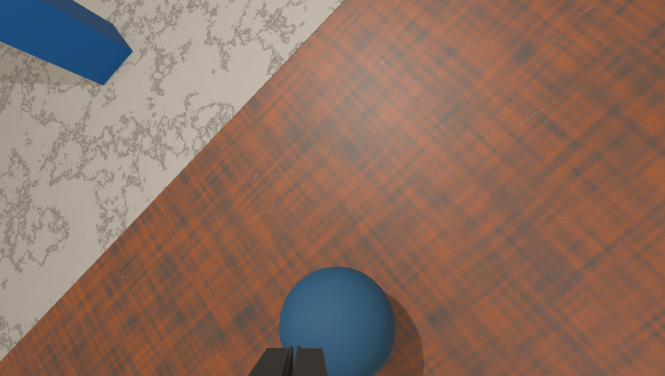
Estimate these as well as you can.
Input: Which is nearest the camera out of the spot at (402, 131) and the spot at (659, 331)?
Output: spot at (659, 331)
Input: Which is nearest the camera out of the spot at (330, 84) and the ball at pixel (339, 320)?
Output: ball at pixel (339, 320)
Input: What's the range from the camera to the spot at (351, 374), in mm? Just the number.
Output: 189
Input: Would you say the spot at (558, 198) lies more than 360 millimeters from where the camera is?
Output: no
Input: How far does the camera sit from the spot at (572, 354), in mm? Just the number.
Output: 201
Input: How far is the spot at (572, 298) from me, looking through this camera, in mm? Just the number.
Output: 204
Input: Determine the distance from the spot at (558, 198) to the ball at pixel (339, 320). Answer in mm. Just the number.
Output: 122
